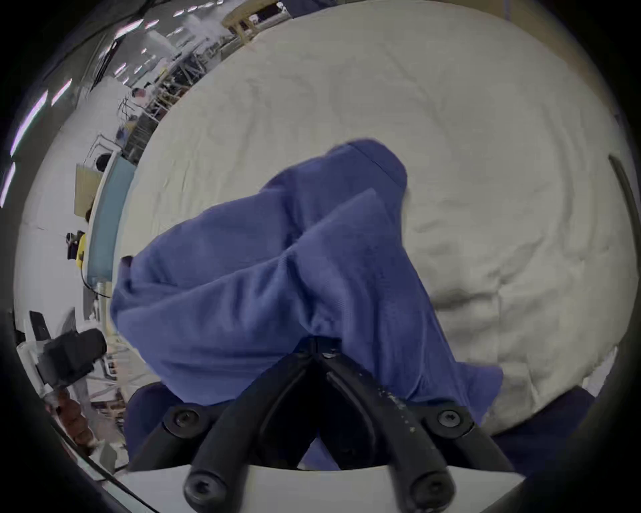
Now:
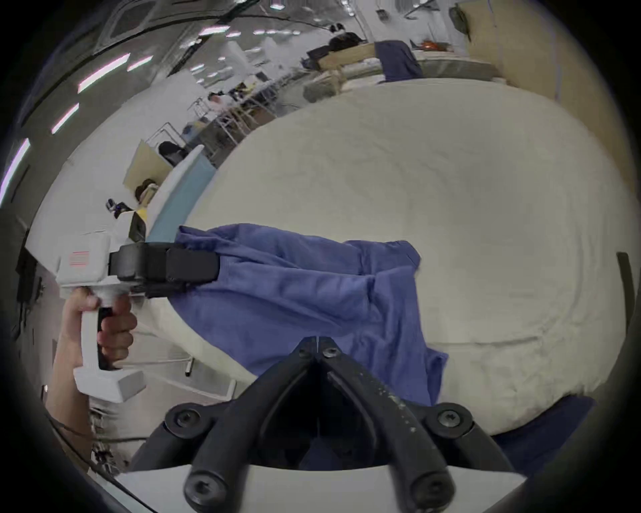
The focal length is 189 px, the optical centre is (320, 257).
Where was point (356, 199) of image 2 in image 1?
[203, 147]
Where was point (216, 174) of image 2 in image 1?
[136, 171]
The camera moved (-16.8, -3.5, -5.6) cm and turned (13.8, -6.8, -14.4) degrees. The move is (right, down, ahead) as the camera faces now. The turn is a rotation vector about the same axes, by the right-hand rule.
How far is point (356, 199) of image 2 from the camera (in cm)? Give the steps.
In image 1: (203, 147)
Lens distortion: too large to triangulate
Depth ≈ 32.3 cm
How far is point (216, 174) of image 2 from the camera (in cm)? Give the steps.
In image 1: (136, 171)
Lens distortion: too large to triangulate
Depth ≈ 79.3 cm
